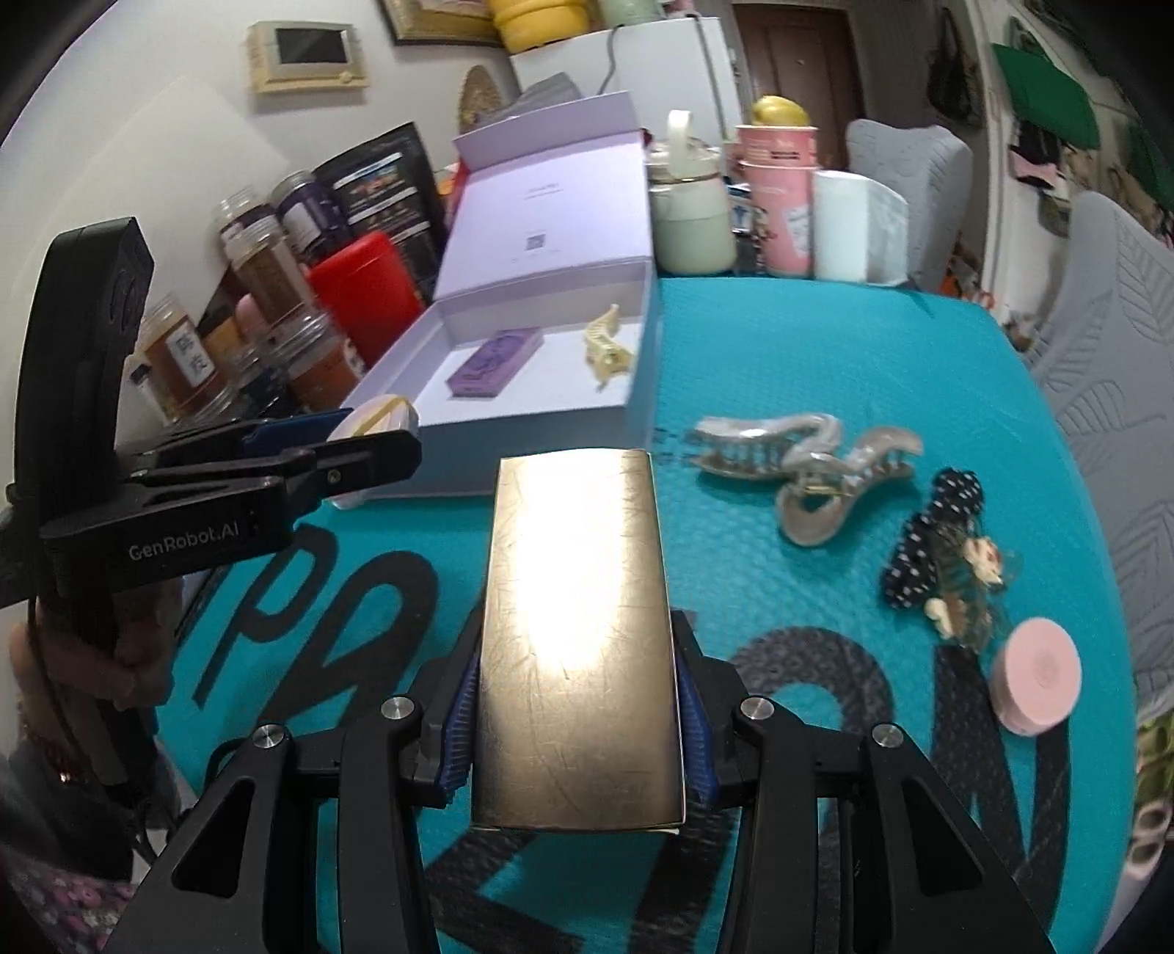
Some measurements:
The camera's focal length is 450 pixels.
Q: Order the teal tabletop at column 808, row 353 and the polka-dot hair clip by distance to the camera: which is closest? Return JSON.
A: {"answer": "polka-dot hair clip"}
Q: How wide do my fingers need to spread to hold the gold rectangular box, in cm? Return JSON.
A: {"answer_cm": 4.3}
